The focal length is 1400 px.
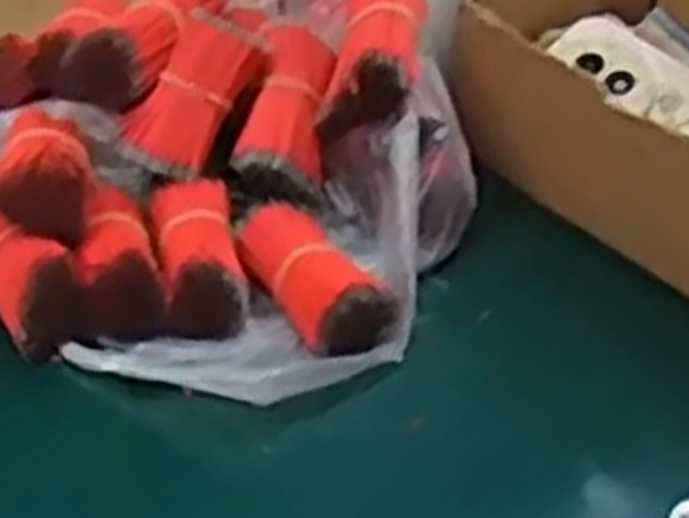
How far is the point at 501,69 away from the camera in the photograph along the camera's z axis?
624 millimetres

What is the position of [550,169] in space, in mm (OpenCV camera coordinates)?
(92, -40, 625)

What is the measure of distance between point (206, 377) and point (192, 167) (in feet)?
0.316

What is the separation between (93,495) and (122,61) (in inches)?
7.34

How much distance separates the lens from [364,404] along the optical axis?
537mm

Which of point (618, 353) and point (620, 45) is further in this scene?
point (620, 45)

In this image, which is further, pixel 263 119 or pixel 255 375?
pixel 263 119

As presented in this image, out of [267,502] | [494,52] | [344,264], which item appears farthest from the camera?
[494,52]

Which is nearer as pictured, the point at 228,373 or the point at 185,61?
the point at 228,373

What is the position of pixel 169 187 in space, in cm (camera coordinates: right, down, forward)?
(-7.3, -3.0, 58.2)

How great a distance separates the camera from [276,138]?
58.8 cm

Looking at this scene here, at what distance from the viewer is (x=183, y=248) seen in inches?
21.73

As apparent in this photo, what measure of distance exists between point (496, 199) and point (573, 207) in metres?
0.040

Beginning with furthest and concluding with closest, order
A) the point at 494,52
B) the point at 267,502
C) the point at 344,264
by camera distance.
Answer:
the point at 494,52
the point at 344,264
the point at 267,502

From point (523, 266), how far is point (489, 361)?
0.074m

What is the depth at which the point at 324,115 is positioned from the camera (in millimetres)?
591

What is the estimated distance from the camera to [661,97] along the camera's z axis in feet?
2.108

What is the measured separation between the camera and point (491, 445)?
52.4 centimetres

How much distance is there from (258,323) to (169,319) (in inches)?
1.46

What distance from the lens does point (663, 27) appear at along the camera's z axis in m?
0.667

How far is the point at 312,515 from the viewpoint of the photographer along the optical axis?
19.32 inches

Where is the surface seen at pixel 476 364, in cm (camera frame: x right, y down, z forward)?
(5.3, 4.2, 55.9)
